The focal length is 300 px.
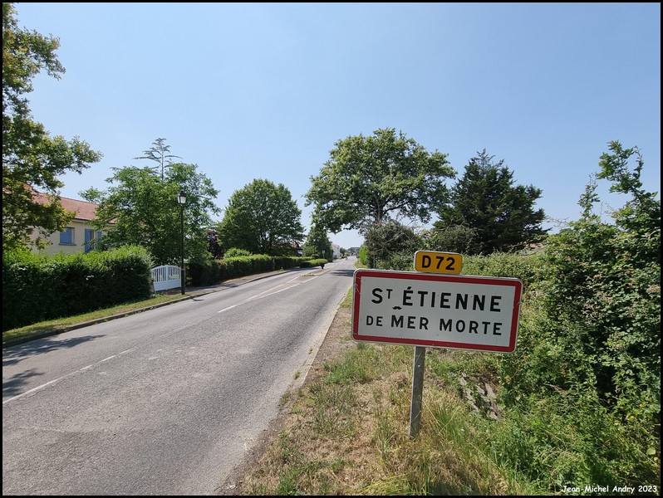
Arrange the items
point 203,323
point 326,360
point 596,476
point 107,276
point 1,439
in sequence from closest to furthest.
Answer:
point 596,476
point 1,439
point 326,360
point 203,323
point 107,276

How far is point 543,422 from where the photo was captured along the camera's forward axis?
301cm

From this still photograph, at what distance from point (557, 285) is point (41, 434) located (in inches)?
245

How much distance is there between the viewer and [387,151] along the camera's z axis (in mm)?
31234

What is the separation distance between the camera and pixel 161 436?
3.24 m

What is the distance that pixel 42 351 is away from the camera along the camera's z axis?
639cm

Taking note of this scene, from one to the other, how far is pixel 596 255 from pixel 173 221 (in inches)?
831

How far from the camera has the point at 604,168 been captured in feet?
11.2

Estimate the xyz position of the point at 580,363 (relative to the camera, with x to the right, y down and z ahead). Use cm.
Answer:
(278, 127, 334)

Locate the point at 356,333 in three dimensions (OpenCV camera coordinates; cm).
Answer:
(20, 69, 246)

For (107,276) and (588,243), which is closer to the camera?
(588,243)

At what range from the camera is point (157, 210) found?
19.3 metres

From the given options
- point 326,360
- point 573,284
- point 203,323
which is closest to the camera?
point 573,284

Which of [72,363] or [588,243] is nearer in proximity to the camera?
[588,243]

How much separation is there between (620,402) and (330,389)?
297 cm

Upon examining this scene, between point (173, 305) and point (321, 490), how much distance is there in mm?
12717

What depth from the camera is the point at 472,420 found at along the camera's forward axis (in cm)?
321

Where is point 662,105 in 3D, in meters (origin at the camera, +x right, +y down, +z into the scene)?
(2.84, -1.23, 2.57)

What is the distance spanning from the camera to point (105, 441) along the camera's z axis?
3152 mm

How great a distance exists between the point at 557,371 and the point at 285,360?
13.9 feet

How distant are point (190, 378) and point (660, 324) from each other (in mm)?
5834

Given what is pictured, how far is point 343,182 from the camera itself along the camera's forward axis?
30188mm

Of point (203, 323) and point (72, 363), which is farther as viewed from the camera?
point (203, 323)
